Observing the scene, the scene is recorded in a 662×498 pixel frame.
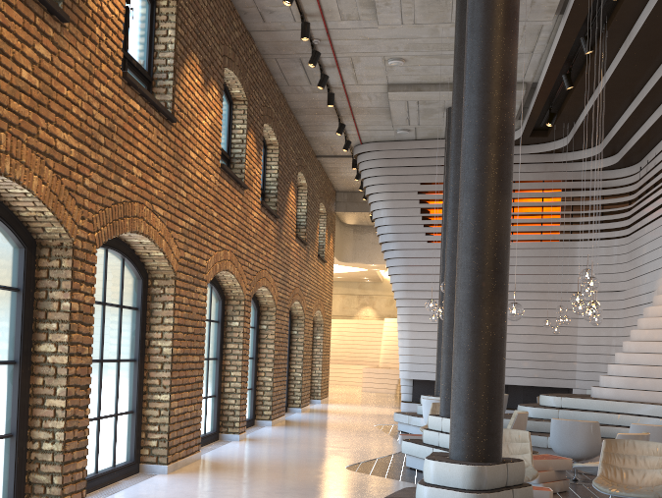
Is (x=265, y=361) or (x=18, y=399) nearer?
(x=18, y=399)

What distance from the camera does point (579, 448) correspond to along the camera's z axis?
10.3m

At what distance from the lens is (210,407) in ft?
41.9

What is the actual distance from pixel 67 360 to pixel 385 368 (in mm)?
25855

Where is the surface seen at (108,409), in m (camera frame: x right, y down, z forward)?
(-2.26, 1.62, 8.56)

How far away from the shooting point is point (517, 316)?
788 centimetres

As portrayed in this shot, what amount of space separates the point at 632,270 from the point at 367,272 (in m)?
19.1

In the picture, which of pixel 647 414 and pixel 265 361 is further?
pixel 265 361

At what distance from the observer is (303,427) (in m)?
15.9

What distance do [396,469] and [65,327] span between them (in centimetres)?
553

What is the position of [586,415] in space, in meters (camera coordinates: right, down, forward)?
(3.76, 2.45, 12.87)

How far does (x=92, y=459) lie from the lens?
8.14m

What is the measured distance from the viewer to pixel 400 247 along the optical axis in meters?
19.5

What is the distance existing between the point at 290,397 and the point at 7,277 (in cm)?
1384

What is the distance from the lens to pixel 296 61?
1449cm

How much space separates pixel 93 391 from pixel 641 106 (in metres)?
10.4

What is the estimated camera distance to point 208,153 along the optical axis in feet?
35.9

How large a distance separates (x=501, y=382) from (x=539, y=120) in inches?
475

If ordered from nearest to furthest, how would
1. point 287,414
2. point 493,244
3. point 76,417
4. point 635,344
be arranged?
point 493,244, point 76,417, point 635,344, point 287,414

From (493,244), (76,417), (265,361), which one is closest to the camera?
(493,244)

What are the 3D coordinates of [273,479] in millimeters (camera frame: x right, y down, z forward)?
(-633, 2542, 9343)

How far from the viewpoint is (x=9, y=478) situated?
6.42m
